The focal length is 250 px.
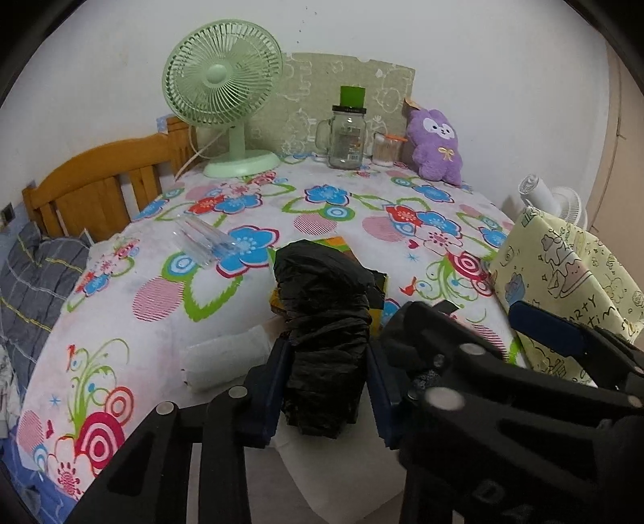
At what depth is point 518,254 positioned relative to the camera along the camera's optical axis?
179 mm

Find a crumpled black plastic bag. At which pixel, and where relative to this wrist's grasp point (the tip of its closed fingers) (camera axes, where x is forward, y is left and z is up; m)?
[324, 323], offset (-0.010, 0.000, 0.015)

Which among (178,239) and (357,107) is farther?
(357,107)

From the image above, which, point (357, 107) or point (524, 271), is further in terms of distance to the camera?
point (357, 107)

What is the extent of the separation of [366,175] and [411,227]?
0.217 metres

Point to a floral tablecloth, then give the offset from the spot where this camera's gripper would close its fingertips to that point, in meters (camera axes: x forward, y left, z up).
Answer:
(342, 210), offset (0.200, -0.025, 0.133)

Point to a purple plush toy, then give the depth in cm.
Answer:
(437,141), 46.4 cm

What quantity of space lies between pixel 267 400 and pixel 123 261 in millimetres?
278

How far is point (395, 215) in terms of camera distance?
0.333 m

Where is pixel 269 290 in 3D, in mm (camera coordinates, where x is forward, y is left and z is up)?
(209, 47, -7)

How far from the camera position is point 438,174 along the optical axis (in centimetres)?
48.5

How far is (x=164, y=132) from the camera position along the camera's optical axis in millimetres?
461

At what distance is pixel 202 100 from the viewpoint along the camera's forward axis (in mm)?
291

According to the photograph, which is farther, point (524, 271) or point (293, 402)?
point (524, 271)

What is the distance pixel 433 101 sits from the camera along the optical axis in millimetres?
489

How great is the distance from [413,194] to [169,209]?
1.368ft

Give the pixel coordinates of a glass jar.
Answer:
(346, 137)

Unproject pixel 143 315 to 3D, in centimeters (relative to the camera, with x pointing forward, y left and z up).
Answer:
(17.3, 15.8, -3.0)

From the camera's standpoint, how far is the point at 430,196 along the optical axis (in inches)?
16.30

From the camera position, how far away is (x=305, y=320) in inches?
4.75

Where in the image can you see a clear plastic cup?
(205, 240)

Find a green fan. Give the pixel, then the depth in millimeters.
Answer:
(223,93), 292 millimeters

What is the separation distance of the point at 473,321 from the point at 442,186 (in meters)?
0.403
